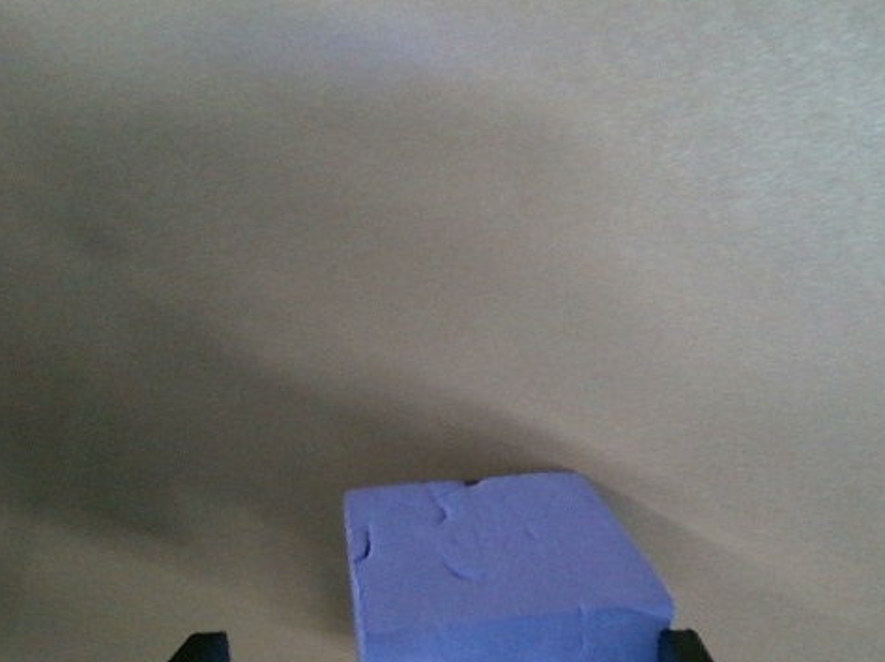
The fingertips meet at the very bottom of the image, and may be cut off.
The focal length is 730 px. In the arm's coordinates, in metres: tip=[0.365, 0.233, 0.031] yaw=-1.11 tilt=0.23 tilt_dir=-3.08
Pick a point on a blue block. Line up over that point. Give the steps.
Blue block: pixel (511, 610)
Spot straight below the gripper: (445, 642)
Error right in the image ≈ 0.016 m
Error up in the image ≈ 0.023 m
Image right, in the arm's axes = (cos(yaw), sin(yaw)) = (cos(-1.11), sin(-1.11)) = (0.445, -0.896)
Image up, in the arm's axes = (-sin(yaw), cos(yaw)) = (0.896, 0.445)
Move = error right * image right + error up * image up = 0.016 * (0.445, -0.896) + 0.023 * (0.896, 0.445) = (0.028, -0.004) m
New position = tip + move = (0.365, 0.233) + (0.028, -0.004) = (0.393, 0.229) m
Length of the move = sqrt(0.028^2 + (-0.004)^2) = 0.028 m
Lined up before the move (within 0.02 m)? 0.028 >= 0.02, so no
